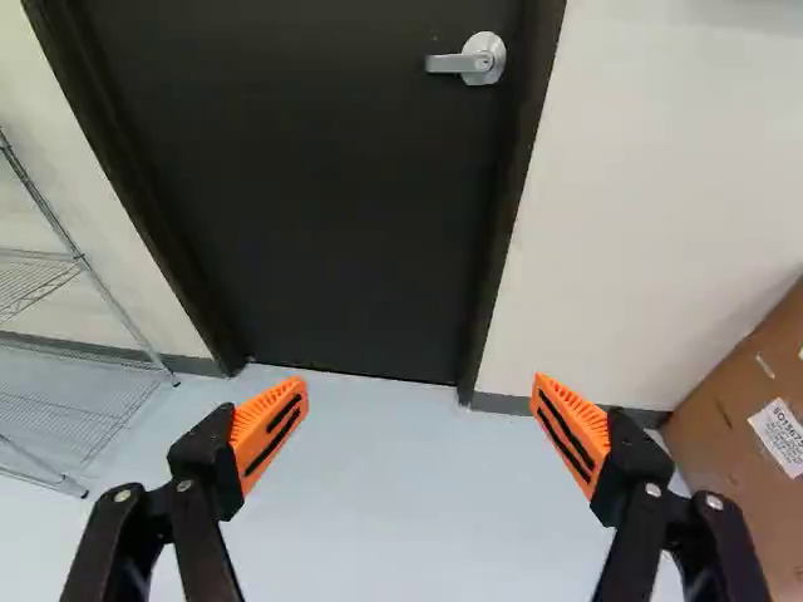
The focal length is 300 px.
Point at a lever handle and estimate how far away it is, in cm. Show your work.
Location: (458, 62)
Edge pixels: (425, 58), (506, 58)
Apparent span = 506 - 425 = 81 px
Real span ≈ 14.7 cm
Distance = focal length · real span / apparent span = 300 · 14.7 / 81 = 54.4 cm
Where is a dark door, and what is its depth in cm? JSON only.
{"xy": [314, 202], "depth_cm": 77.3}
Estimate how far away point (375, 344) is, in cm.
108.0
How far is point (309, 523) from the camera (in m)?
0.821
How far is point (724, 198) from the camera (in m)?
0.590
